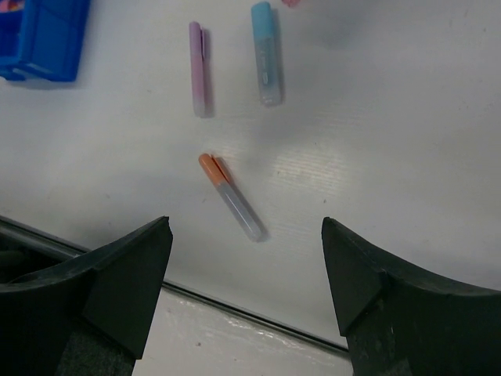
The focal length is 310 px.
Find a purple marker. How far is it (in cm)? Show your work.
Position in the image: (197, 34)
Endpoints: (196, 22), (199, 116)
Apparent size = √((199 - 196)² + (116 - 22)²) = 94 px
Actual size ≈ 11.7 cm
Depth = focal length · actual size / apparent size = 310 · 11.7 / 94 = 38.6 cm
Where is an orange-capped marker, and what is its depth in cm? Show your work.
Position in the image: (213, 166)
Endpoints: (205, 153), (260, 239)
Apparent size = √((260 - 205)² + (239 - 153)²) = 102 px
Actual size ≈ 11.8 cm
Depth = focal length · actual size / apparent size = 310 · 11.8 / 102 = 35.9 cm
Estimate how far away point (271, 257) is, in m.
0.337
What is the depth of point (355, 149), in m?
0.309
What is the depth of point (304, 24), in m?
0.341
